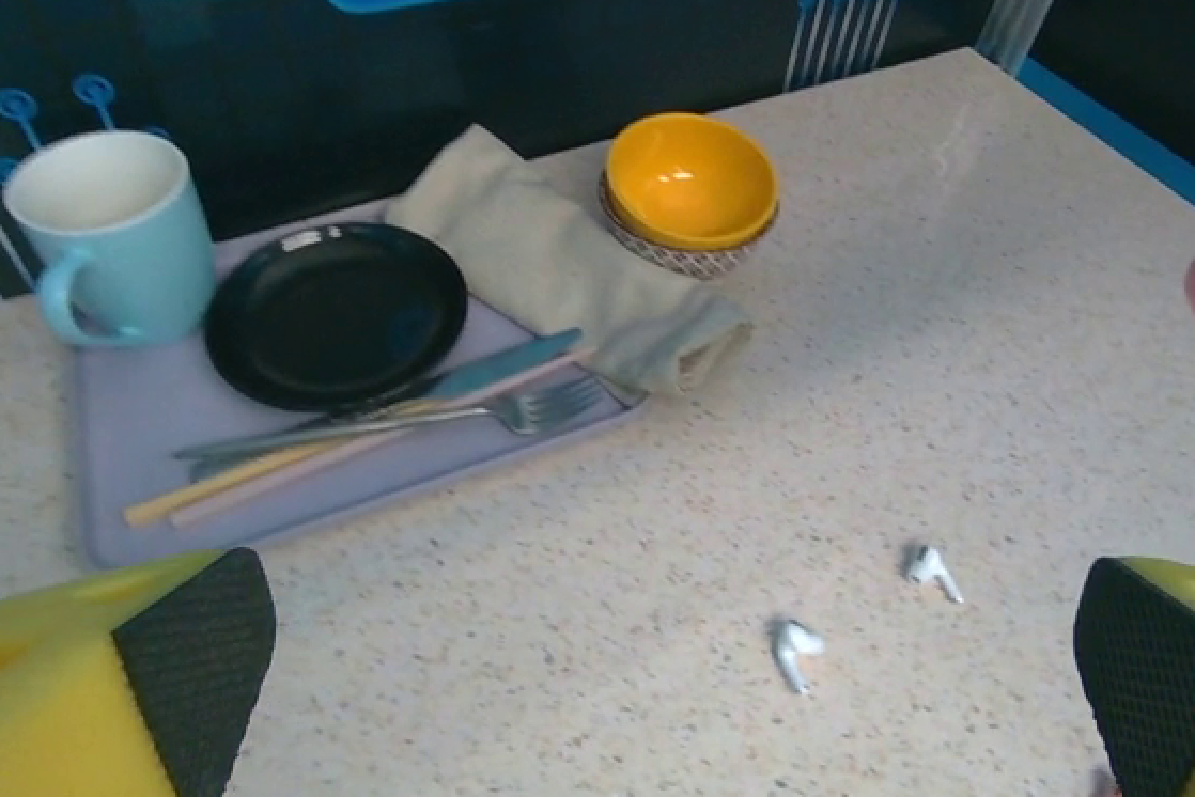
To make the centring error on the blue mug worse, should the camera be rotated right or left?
right
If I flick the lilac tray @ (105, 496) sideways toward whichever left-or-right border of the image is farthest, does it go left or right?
right
